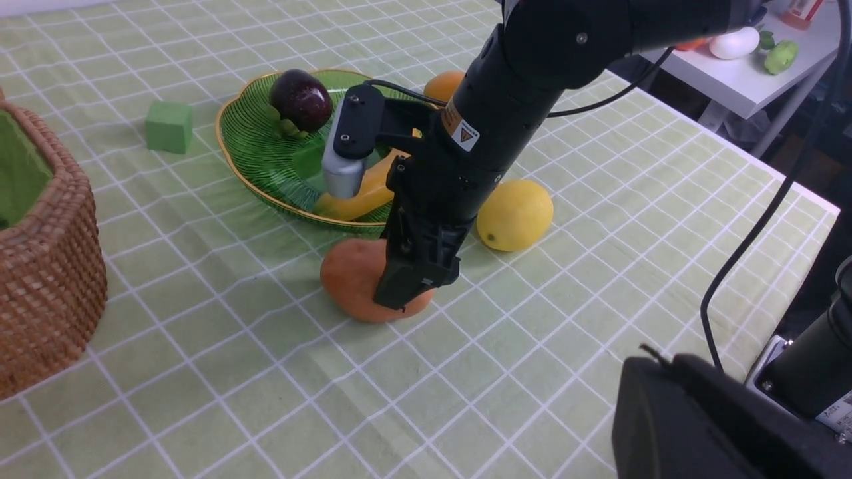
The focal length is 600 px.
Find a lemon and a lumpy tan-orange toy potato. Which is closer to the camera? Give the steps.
Lemon: pixel (516, 211), depth ≈ 56.7 cm
Lumpy tan-orange toy potato: pixel (353, 263), depth ≈ 47.1 cm
Comparison: 47.1 < 56.7
Answer: lumpy tan-orange toy potato
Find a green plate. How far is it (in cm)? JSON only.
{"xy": [276, 163], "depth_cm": 59.2}
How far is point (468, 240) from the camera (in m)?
0.619
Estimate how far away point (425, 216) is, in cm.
40.9
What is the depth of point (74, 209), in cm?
36.2
